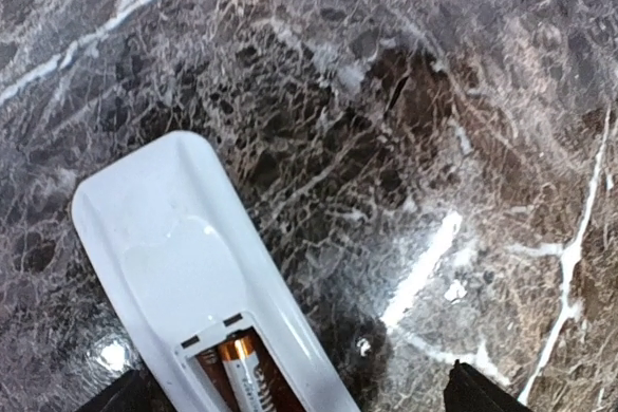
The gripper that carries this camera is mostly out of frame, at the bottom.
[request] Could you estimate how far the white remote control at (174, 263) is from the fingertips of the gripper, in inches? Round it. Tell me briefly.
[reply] I'd put it at 2 in.
